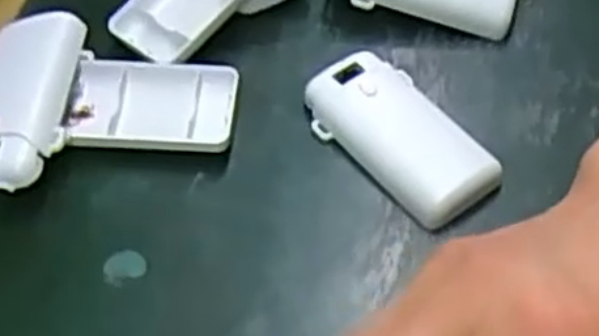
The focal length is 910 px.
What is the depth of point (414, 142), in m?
0.395
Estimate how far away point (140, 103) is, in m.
0.389
